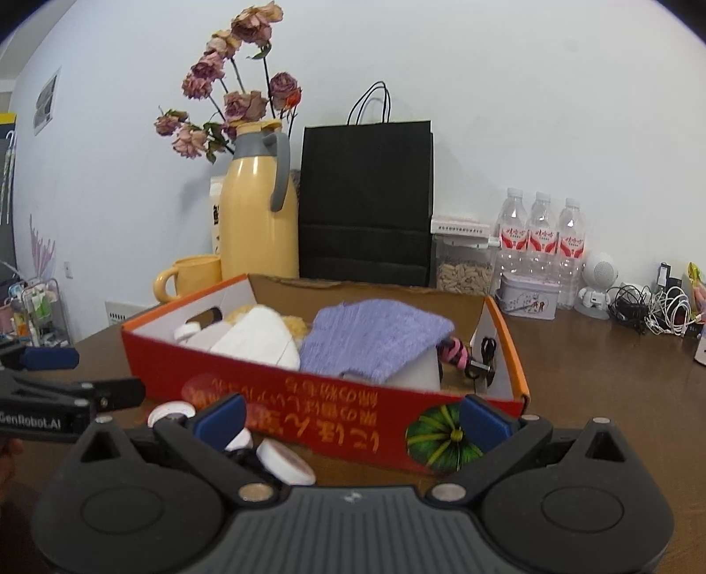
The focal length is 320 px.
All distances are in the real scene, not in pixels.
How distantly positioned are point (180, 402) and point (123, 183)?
3.471 ft

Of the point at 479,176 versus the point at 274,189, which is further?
the point at 479,176

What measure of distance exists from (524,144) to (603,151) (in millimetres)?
190

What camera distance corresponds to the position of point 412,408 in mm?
181

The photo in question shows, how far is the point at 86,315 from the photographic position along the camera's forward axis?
3.816 feet

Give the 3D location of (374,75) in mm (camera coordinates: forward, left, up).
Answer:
(566, -47, 527)

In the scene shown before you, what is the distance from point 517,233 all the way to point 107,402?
2.113 feet

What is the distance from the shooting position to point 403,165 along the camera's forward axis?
1.713ft

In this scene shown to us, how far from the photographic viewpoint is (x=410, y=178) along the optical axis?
523 millimetres

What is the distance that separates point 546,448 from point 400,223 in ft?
1.715

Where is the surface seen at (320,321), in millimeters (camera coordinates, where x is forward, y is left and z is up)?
(314, 31, -2)

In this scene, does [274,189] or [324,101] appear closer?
[274,189]

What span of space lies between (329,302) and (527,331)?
305mm

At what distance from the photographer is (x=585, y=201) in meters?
0.522

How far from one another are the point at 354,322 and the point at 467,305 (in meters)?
0.162

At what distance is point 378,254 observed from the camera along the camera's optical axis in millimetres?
585

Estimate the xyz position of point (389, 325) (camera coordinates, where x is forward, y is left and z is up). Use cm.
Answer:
(23.9, -2.6, -0.5)

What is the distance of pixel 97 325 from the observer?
1.148 meters

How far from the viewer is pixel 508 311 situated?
52.1cm

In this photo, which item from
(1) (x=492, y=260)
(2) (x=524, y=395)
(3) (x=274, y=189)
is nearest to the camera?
(2) (x=524, y=395)

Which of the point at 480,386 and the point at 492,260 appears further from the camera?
the point at 492,260

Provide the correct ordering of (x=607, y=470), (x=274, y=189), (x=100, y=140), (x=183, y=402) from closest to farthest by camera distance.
1. (x=607, y=470)
2. (x=183, y=402)
3. (x=274, y=189)
4. (x=100, y=140)

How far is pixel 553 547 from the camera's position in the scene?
35mm
